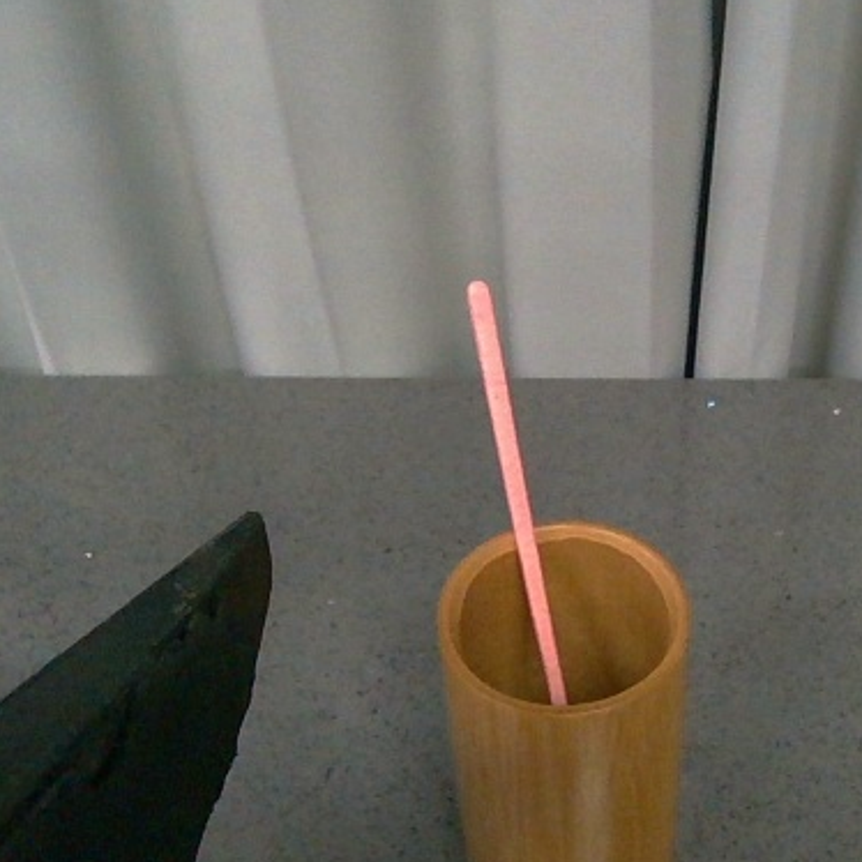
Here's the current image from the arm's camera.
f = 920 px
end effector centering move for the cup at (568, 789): left by 0 centimeters, down by 18 centimeters
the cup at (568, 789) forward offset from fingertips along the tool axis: 9 centimeters
